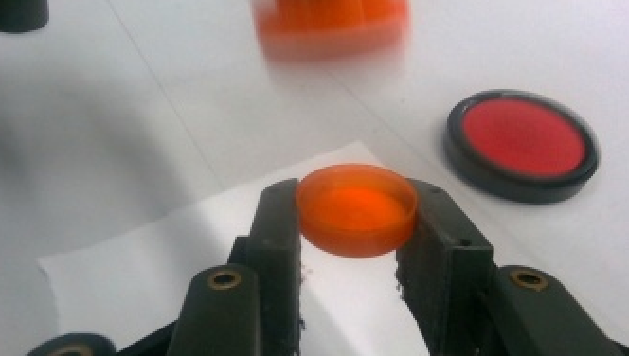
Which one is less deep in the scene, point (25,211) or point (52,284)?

It looks like point (52,284) is nearer.

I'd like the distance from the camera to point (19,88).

The camera is 23.6 cm from point (19,88).

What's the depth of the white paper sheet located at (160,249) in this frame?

Roughly 16.4 cm from the viewpoint.

